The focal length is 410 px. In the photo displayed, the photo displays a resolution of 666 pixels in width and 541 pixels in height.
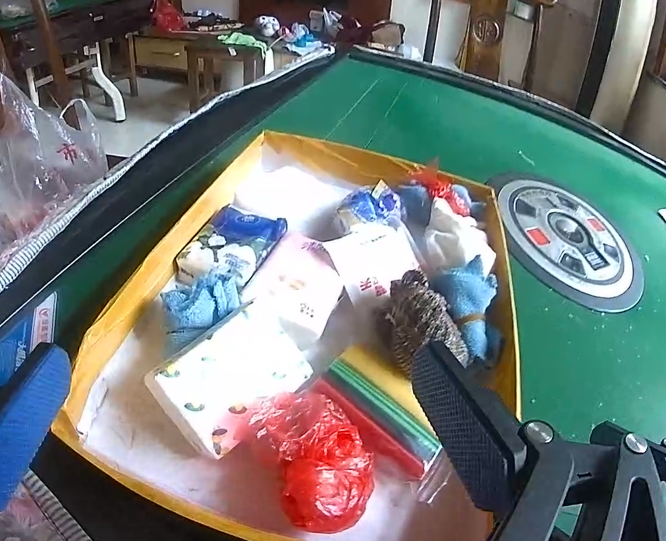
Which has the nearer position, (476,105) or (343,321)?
(343,321)

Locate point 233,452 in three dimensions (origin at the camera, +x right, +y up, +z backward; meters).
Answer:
(-0.045, -0.092, -0.187)

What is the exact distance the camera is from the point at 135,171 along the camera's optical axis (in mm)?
338

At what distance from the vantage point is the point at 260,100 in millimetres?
491

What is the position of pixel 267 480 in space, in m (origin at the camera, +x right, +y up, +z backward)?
(-0.027, -0.104, -0.180)

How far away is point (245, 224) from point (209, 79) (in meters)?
1.899

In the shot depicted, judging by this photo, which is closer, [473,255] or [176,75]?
[473,255]

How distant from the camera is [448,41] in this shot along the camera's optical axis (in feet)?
6.945

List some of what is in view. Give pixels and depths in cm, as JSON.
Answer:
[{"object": "yellow-walled tray", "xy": [155, 269], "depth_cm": 22.8}, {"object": "brown knitted ball", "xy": [418, 321], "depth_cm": 21.5}, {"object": "red plastic bag", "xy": [319, 460], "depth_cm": 16.2}, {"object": "round grey dial panel", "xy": [566, 243], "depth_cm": 37.6}]

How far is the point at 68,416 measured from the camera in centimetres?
14.9

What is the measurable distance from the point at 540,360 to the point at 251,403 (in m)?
0.209

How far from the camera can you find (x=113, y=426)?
0.585 ft

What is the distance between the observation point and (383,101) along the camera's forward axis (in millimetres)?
561

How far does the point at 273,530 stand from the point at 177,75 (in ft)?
9.018

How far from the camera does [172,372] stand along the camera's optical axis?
0.164m

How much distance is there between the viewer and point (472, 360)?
0.225m

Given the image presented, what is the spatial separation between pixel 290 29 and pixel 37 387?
8.940ft

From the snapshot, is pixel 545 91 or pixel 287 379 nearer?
pixel 287 379
